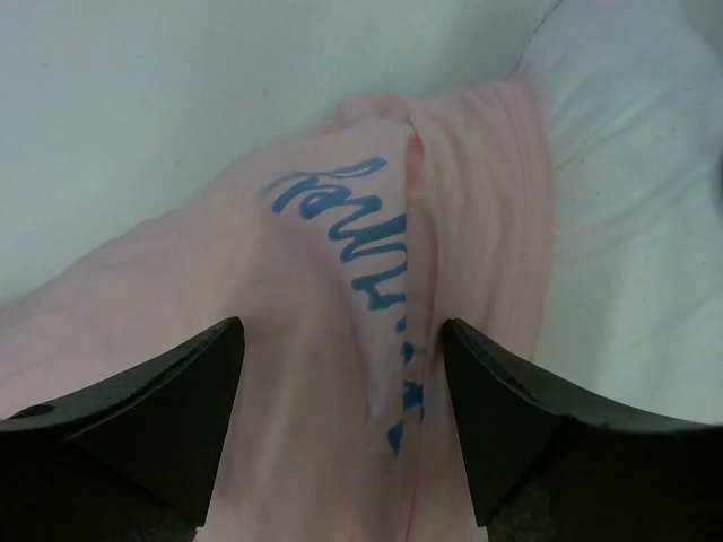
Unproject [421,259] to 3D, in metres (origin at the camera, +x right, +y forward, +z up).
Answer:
(0.023, 0.166, 0.006)

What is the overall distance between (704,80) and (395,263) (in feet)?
0.899

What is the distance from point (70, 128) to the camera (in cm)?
34.7

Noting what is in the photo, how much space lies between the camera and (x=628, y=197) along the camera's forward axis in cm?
29.2

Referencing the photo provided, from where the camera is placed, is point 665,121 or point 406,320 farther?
point 665,121

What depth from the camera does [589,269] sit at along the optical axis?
294 millimetres

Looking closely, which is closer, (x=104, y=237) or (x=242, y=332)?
(x=242, y=332)

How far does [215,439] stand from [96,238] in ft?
0.947

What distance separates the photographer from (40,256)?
353mm

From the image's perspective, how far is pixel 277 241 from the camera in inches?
6.87

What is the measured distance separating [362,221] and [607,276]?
8.30 inches

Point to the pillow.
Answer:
(633, 169)

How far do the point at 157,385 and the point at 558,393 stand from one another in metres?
0.079

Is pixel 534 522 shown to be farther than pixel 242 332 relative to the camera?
No

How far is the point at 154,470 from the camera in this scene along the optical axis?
0.086 metres

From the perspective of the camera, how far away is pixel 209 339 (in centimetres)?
12.2

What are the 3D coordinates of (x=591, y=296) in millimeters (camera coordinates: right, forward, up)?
(154, 295, -14)

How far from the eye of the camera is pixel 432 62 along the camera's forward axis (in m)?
0.316
